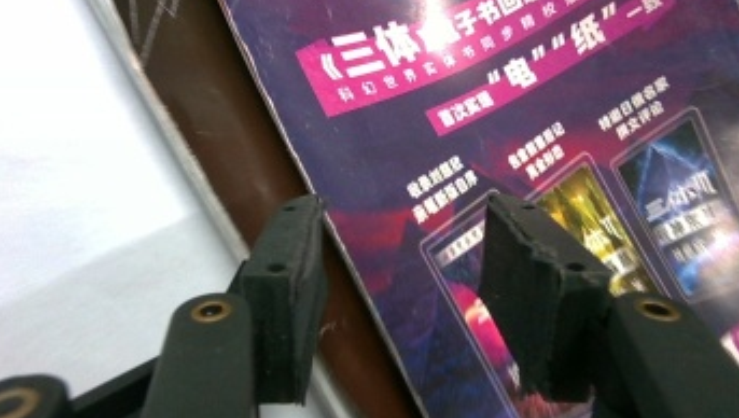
1. Tell me the distance from the viewpoint to point x=231, y=369.
a. 8.4 centimetres
b. 5.3 centimetres
b
2. What's the straight distance from point x=257, y=214 over to point x=619, y=177?
a. 12.5 centimetres
b. 26.5 centimetres
c. 5.9 centimetres
a
3. camera to point x=619, y=177 longer than camera to point x=257, y=214?
a. Yes
b. No
a
4. Point x=468, y=9 closer than 30 centimetres to the lens?
a. Yes
b. No
a
5. Point x=658, y=126 or point x=93, y=156, farther from camera?
a. point x=658, y=126
b. point x=93, y=156
a
